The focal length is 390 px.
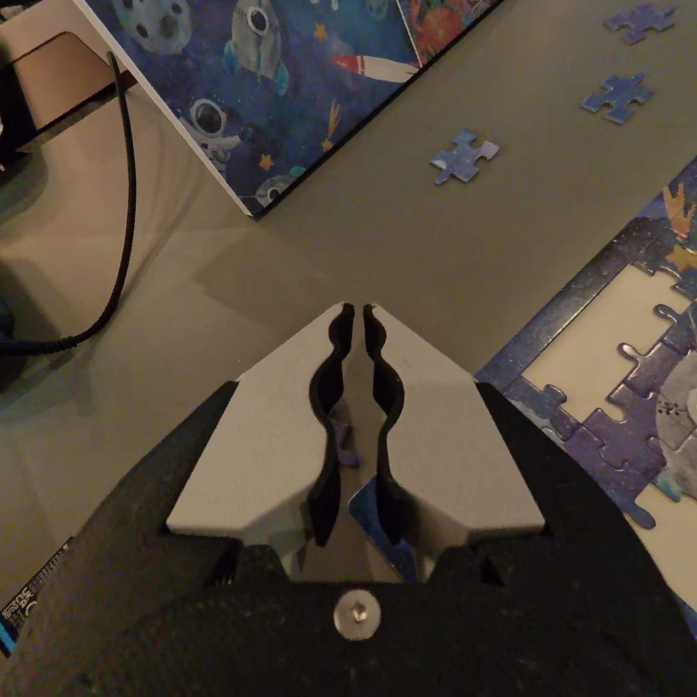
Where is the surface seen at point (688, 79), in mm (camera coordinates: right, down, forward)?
(200, -158, 220)

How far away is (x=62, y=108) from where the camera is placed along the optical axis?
29.8cm

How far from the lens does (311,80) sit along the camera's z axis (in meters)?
0.217

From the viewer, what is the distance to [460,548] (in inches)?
2.41

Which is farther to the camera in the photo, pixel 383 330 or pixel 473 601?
pixel 383 330

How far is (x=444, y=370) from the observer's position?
0.101 metres

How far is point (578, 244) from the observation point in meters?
0.192

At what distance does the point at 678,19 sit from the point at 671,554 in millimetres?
315

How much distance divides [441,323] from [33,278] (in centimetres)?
23.9

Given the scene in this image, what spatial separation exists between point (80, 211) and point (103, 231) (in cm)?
2.7

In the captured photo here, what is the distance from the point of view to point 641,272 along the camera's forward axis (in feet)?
0.593

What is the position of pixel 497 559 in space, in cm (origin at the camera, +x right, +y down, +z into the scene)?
(2.4, 3.3, 5.9)

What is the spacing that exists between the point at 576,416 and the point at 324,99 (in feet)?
0.700

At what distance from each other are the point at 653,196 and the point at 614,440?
132mm

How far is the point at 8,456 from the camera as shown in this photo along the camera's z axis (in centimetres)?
19.7

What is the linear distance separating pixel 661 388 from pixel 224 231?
23.4cm

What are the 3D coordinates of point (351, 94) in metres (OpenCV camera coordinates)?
(0.002, -0.151, 0.231)

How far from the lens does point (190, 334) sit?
0.208 m

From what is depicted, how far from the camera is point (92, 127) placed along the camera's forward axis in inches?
11.23
